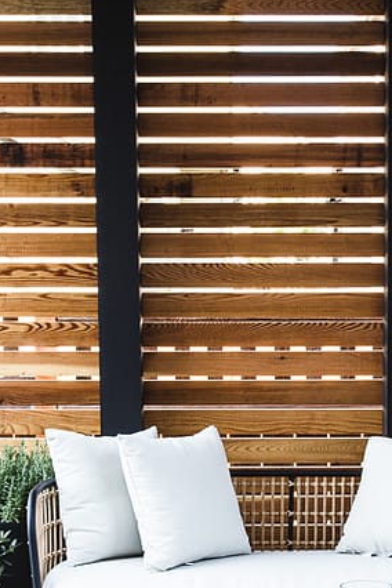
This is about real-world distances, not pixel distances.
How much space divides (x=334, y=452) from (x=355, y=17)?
180 centimetres

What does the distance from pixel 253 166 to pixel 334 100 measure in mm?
433

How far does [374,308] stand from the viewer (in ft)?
17.5

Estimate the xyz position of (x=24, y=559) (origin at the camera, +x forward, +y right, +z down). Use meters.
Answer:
(4.94, -0.66, 1.02)

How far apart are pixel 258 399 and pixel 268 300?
0.42 m

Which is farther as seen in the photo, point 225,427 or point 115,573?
point 225,427

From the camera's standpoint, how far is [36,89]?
5.34 metres

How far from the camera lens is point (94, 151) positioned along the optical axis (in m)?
5.23

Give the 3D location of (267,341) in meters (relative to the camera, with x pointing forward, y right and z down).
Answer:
(5.35, 0.30, 0.20)

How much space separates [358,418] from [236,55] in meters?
1.58

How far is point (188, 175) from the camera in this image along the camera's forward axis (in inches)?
210

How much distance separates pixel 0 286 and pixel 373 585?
8.22 ft

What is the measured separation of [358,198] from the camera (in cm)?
530

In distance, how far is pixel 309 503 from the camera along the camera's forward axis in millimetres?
4869

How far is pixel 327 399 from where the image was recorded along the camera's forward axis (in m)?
5.34

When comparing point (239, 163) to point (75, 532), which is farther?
point (239, 163)

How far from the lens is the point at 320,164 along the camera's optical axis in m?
5.30

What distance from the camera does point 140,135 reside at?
5.34m

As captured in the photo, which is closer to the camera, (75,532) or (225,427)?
(75,532)

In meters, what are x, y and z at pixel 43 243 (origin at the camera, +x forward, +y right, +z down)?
(5.38, -0.63, -0.21)

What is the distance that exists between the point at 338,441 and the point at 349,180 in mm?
1090
